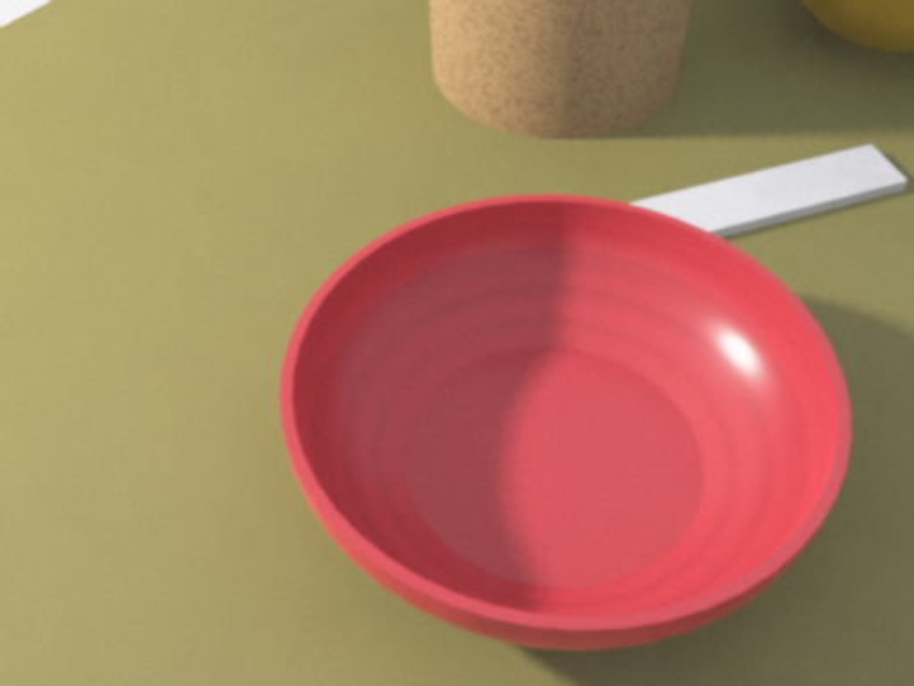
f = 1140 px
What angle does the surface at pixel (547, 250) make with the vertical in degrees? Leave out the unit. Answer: 33
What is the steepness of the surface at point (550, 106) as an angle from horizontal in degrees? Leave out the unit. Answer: 88
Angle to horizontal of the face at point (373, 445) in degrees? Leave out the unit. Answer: 30
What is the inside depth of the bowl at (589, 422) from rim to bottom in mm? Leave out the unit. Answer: 30
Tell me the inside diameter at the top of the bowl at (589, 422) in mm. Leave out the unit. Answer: 120
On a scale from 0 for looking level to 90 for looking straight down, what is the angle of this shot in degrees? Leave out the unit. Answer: 47
